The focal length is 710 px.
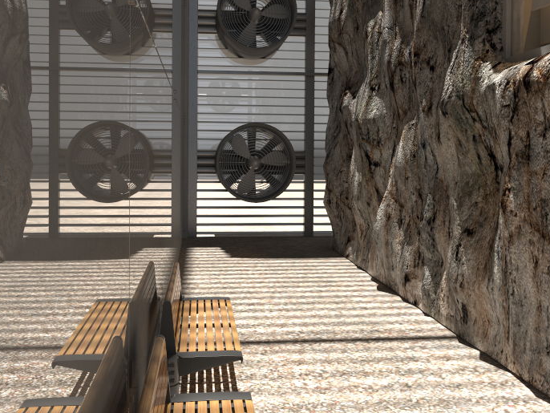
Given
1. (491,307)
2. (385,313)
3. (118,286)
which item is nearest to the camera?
(118,286)

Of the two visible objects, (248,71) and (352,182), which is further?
(248,71)

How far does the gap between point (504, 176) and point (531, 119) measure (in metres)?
0.80

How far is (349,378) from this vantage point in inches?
225

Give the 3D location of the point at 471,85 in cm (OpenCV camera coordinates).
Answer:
(175, -108, 627)

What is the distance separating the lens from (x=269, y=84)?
614 inches

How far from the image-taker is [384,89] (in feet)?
32.1

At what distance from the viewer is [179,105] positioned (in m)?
11.6

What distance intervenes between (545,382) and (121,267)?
12.1ft

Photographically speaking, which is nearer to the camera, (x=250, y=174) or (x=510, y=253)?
(x=510, y=253)

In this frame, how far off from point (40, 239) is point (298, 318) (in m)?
6.48

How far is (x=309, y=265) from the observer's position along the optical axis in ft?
38.1

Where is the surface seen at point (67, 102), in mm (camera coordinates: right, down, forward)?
(-498, -251, 1708)

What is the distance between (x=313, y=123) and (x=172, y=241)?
752cm

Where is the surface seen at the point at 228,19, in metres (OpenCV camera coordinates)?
(-0.99, -3.99, 15.04)

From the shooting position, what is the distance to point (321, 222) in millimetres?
15938

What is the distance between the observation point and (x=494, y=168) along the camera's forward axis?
20.8 ft

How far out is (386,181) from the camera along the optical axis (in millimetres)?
9804

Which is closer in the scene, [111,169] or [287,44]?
[111,169]

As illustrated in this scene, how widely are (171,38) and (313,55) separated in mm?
8082

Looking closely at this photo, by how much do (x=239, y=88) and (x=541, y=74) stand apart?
35.4 ft

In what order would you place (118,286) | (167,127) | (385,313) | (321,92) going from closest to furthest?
(118,286), (167,127), (385,313), (321,92)

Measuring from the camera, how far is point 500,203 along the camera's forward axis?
562cm
